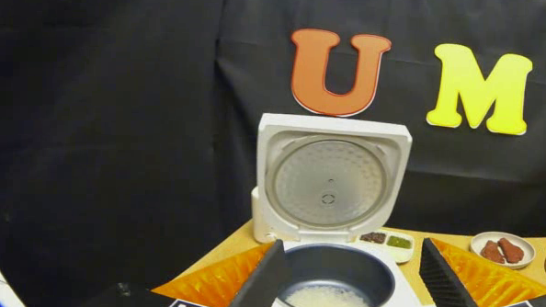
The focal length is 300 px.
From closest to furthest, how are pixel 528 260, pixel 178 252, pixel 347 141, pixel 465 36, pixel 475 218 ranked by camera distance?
pixel 347 141
pixel 528 260
pixel 465 36
pixel 475 218
pixel 178 252

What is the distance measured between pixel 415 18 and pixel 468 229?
0.79 meters

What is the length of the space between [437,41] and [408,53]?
0.324 feet

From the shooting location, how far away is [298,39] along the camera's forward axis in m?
0.85

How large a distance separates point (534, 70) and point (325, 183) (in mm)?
765

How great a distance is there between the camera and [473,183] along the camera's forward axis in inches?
29.13

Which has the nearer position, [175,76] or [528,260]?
[528,260]

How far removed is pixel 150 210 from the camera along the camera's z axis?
856 millimetres

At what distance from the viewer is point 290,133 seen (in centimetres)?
40.6

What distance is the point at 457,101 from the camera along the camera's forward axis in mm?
717

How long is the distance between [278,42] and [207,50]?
0.783ft

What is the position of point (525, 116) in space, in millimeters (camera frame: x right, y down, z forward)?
(741, -106, 628)

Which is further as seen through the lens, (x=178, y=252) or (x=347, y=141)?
(x=178, y=252)

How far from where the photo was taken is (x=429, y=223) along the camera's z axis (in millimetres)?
824

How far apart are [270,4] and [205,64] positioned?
0.31 meters

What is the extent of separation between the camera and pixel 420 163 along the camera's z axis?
799 mm

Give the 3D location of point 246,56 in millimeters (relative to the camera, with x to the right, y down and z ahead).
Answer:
(-98, -347, 905)

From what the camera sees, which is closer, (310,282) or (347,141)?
(347,141)

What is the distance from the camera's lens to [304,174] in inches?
17.53

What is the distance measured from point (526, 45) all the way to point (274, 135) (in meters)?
0.82

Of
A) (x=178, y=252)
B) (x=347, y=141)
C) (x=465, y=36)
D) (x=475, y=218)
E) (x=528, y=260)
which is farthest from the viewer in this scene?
(x=178, y=252)

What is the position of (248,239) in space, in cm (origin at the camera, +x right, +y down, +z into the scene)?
(-7.4, 25.0, 73.3)

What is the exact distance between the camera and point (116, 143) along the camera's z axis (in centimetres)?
73.7
